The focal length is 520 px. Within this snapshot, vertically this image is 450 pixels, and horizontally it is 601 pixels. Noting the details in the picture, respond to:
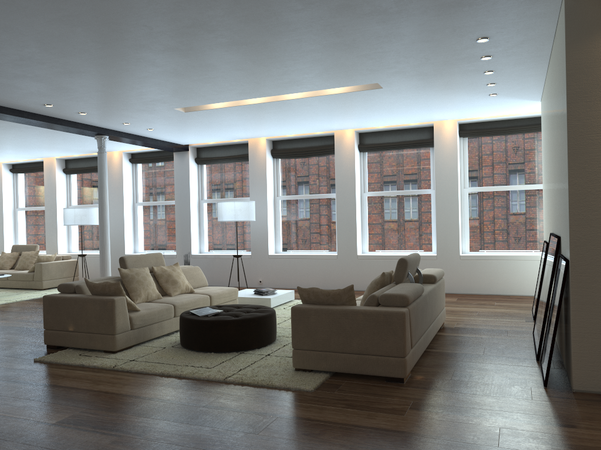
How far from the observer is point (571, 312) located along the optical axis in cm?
390

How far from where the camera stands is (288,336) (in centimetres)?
591

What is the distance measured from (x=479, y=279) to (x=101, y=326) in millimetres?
6213

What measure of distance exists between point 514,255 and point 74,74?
23.3 ft

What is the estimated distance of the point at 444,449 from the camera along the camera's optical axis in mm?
2987

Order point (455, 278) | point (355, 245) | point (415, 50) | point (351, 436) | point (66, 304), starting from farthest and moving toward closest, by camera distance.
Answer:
point (355, 245), point (455, 278), point (66, 304), point (415, 50), point (351, 436)

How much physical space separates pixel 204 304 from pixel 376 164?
4692mm

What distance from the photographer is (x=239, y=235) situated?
11.1m

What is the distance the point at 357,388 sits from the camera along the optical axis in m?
4.11

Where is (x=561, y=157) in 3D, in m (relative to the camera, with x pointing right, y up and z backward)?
(2.22, 0.57, -4.43)

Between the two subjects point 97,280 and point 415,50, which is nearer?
point 415,50

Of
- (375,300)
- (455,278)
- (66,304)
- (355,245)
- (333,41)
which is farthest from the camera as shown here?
(355,245)

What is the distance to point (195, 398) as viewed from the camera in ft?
13.0

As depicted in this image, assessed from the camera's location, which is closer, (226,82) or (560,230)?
(560,230)

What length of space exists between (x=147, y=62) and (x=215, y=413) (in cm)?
358

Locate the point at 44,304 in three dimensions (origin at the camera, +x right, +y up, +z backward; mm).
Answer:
(-2789, -872, -5666)

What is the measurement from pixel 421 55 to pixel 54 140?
297 inches

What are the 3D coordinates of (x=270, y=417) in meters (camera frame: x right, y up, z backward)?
(-0.20, -1.31, -3.53)

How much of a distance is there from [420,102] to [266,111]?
7.41 ft

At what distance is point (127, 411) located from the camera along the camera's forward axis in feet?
12.2

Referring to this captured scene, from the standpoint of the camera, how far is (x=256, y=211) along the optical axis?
414 inches

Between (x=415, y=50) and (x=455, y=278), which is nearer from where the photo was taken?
(x=415, y=50)

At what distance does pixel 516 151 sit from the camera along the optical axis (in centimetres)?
899
